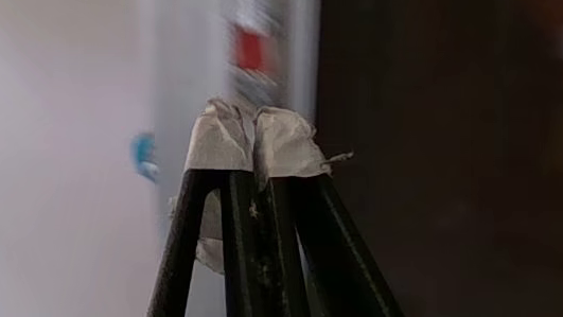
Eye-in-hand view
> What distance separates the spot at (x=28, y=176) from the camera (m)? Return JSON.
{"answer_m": 0.664}
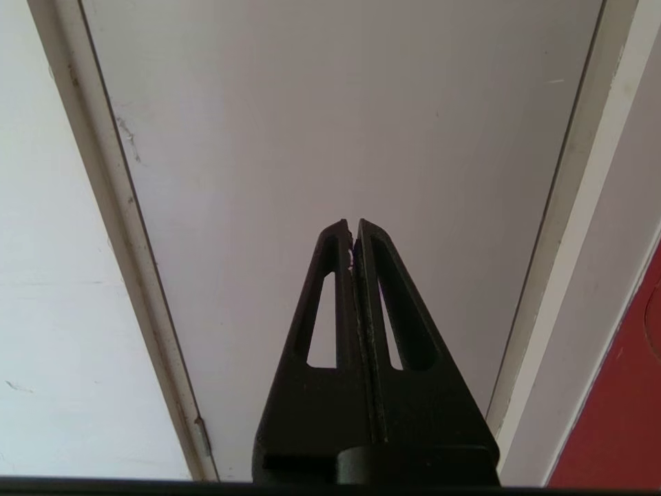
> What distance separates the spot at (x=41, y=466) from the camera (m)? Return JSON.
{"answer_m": 0.838}
